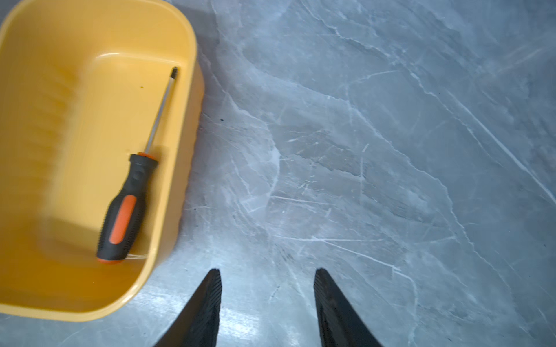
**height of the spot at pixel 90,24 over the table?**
0.037 meters

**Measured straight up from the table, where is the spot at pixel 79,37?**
0.029 meters

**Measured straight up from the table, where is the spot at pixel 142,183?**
0.022 meters

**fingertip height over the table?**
0.115 meters

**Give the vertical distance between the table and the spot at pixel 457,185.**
0.000 meters

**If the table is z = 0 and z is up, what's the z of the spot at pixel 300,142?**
0.000 meters

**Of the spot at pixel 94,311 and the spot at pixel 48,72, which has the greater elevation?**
the spot at pixel 94,311

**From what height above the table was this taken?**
0.216 meters

